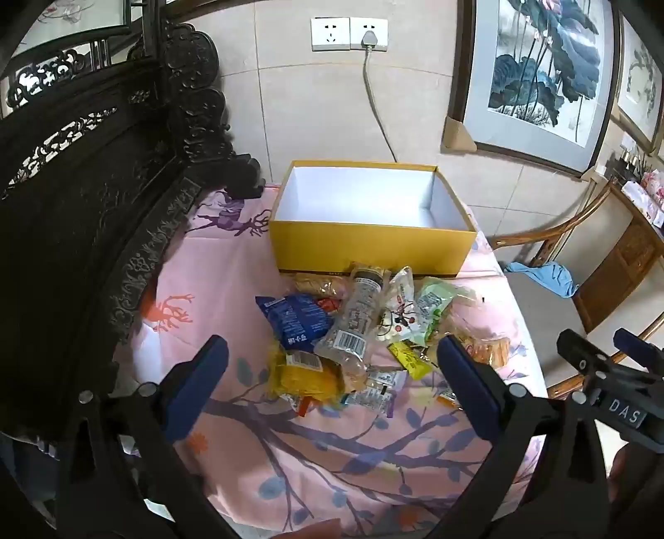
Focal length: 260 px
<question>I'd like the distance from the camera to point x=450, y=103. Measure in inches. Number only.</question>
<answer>19.9</answer>
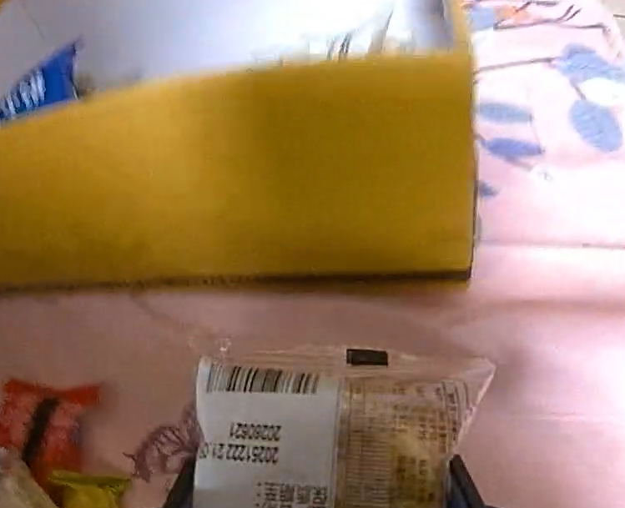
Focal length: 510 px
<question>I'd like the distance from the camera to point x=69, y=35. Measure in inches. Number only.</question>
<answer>14.5</answer>
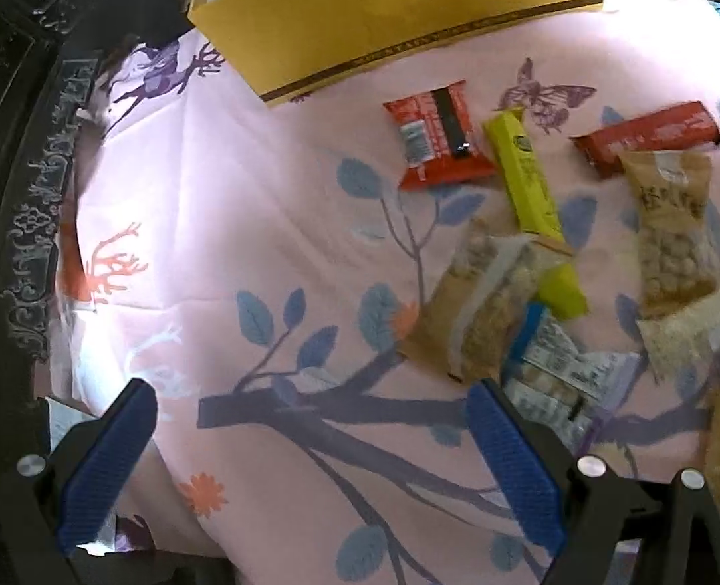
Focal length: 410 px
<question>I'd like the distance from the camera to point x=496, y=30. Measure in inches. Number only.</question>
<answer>10.7</answer>
